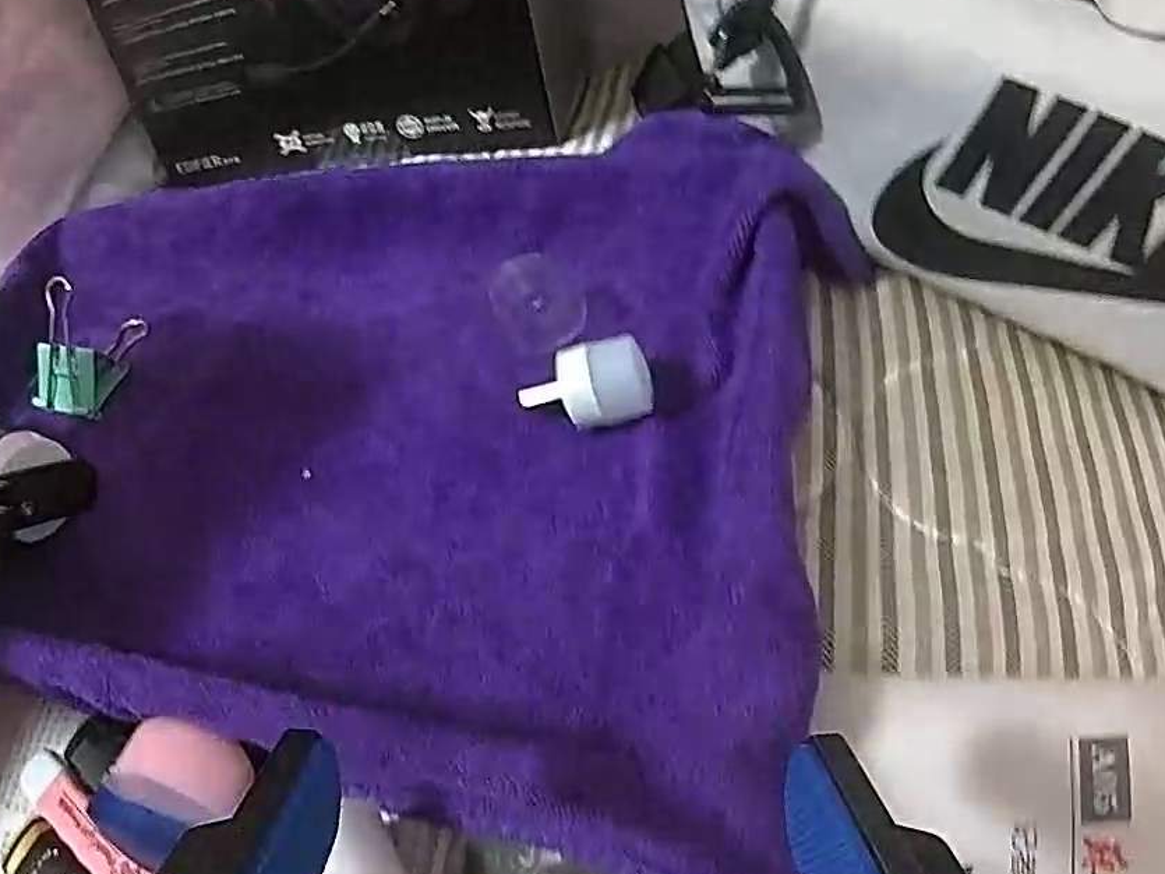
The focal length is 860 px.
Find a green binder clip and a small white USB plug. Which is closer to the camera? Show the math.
Green binder clip: at (76, 377), depth ≈ 29.3 cm
Small white USB plug: at (599, 388), depth ≈ 22.8 cm
Depths: 22.8 < 29.3
Closer to the camera: small white USB plug
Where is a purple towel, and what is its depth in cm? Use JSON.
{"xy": [436, 556], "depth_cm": 23.0}
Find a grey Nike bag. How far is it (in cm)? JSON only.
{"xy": [1147, 95], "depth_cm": 15.7}
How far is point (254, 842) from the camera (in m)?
0.087
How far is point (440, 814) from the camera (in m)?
0.182
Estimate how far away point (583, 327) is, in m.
0.268
